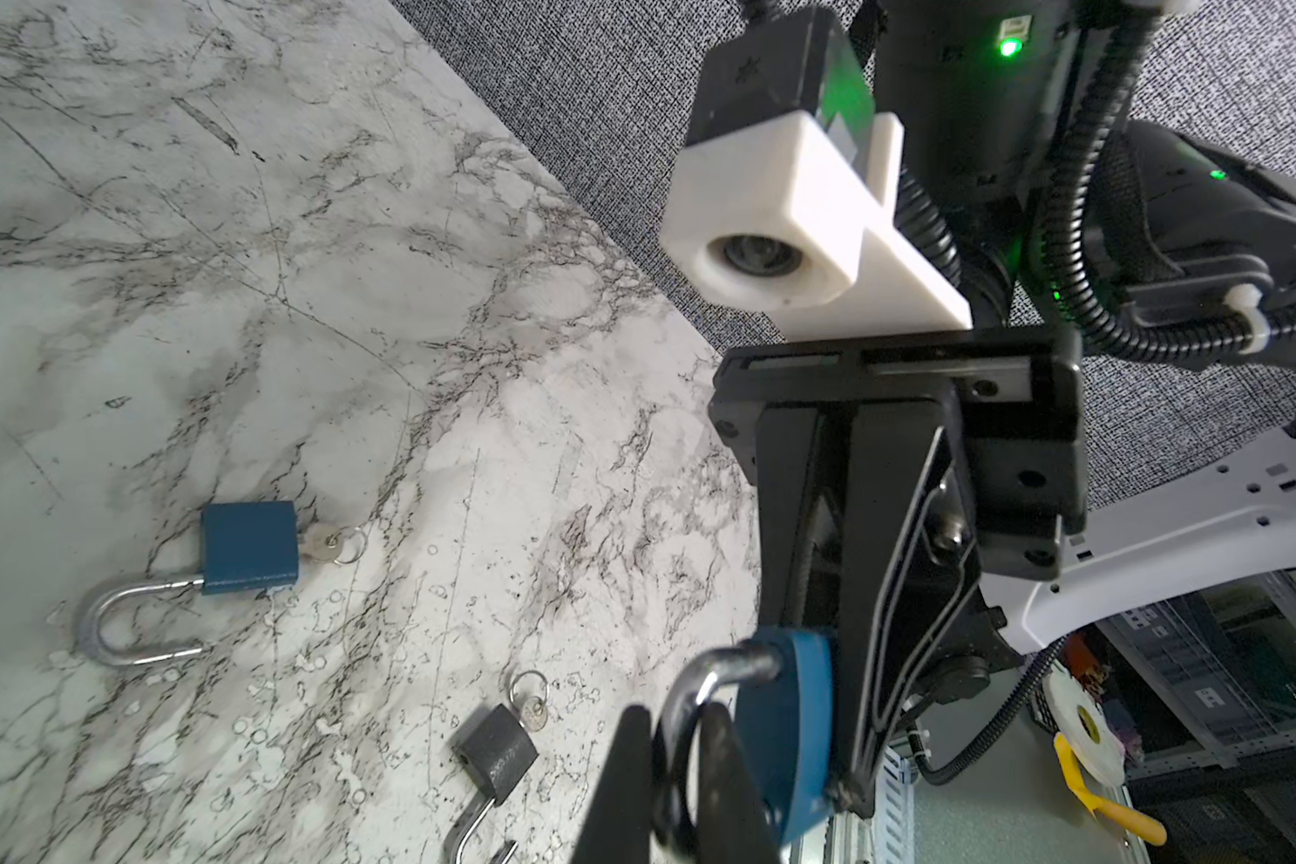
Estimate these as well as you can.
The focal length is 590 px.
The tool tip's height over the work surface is 22.7 centimetres.
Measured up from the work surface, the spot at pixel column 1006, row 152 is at 31.0 centimetres.
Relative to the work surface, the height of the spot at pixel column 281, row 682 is 0.0 centimetres.
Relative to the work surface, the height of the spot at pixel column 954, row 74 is 31.2 centimetres.
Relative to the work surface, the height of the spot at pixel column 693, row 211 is 26.6 centimetres.
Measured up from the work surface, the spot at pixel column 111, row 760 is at 0.0 centimetres.
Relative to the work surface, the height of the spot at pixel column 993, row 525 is 25.3 centimetres.
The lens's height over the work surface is 30.8 centimetres.
